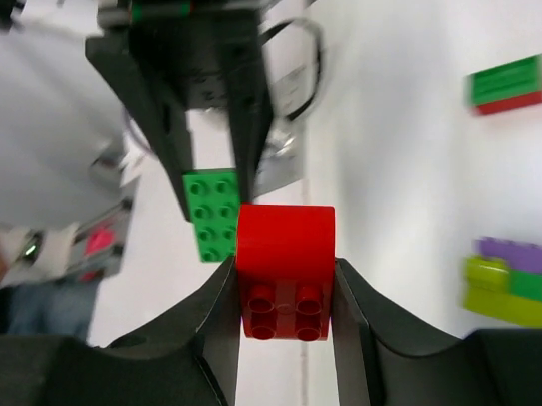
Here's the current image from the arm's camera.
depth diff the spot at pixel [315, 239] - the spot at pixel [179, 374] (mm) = 63
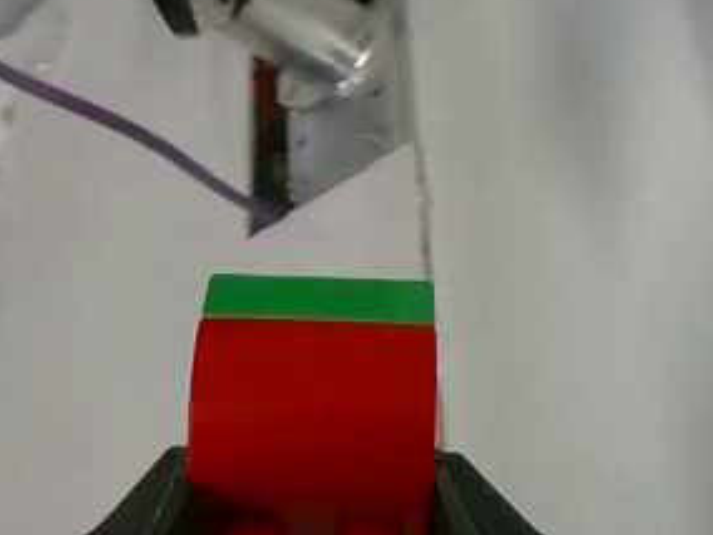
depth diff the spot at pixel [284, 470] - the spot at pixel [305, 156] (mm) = -437
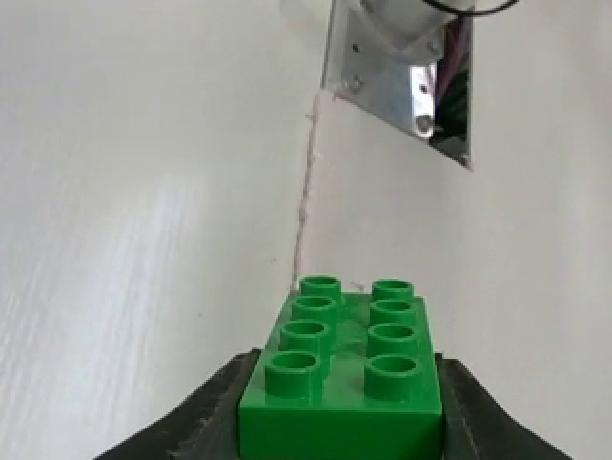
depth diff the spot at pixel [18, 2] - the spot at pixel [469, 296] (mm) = -110
